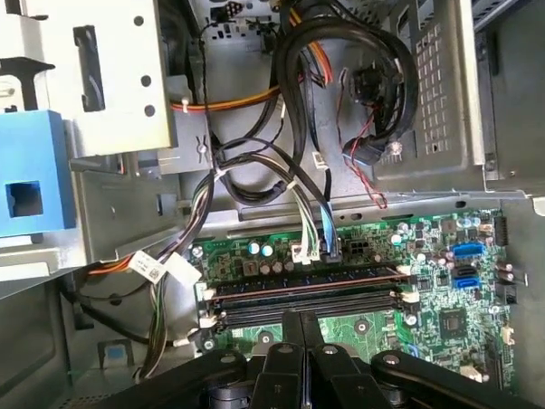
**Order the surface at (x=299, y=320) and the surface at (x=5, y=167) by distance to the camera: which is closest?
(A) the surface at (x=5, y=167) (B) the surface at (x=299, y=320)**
A

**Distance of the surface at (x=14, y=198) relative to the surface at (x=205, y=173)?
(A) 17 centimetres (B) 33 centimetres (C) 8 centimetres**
A

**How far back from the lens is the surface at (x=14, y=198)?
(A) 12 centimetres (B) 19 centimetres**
A

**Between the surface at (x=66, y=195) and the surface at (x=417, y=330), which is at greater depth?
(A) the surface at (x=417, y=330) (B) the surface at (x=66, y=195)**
A

